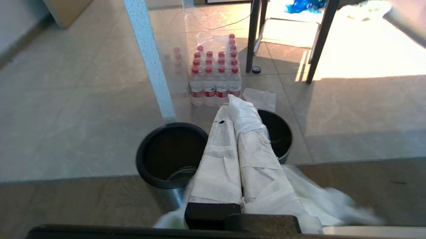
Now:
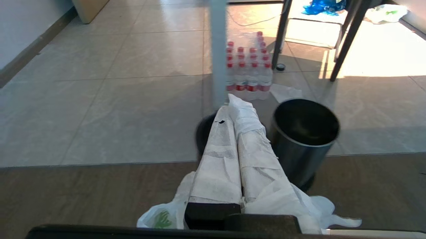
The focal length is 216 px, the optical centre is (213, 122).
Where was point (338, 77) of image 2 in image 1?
[315, 79]
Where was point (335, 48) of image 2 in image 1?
[311, 49]
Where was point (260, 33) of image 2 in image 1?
[232, 35]
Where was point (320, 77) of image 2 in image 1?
[296, 80]
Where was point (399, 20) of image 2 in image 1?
[383, 17]
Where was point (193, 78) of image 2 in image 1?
hidden
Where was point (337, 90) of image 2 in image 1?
[314, 93]
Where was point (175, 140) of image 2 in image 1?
hidden
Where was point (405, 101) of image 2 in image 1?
[381, 103]
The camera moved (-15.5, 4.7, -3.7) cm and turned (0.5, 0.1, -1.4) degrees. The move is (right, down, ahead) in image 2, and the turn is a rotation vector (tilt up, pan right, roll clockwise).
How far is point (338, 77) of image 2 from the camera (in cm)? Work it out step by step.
Match in image 1: (315, 79)
Lens distortion: small
Corrected for the turn = (315, 79) rotated by (-0.5, -0.1, 1.4) degrees = (315, 83)
Disparity in x = 315 - 338 = -23 px
Pixels from centre = 315 - 213 = 102 px
Depth = (focal length * move right - pixels from centre * move ahead) / disparity = (216 * (-15.5) - 102 * (-3.7)) / (-23) = (-3348 - (-377.4)) / (-23) = -2970.6 / (-23) = 129.2 cm
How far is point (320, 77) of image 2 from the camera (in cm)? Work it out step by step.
Match in image 1: (296, 80)
Lens distortion: small
Corrected for the turn = (296, 80) rotated by (-0.5, -0.1, 1.4) degrees = (296, 84)
Disparity in x = 296 - 320 = -24 px
Pixels from centre = 296 - 213 = 83 px
Depth = (focal length * move right - pixels from centre * move ahead) / disparity = (216 * (-15.5) - 83 * (-3.7)) / (-24) = (-3348 - (-307.1)) / (-24) = -3040.9 / (-24) = 126.7 cm
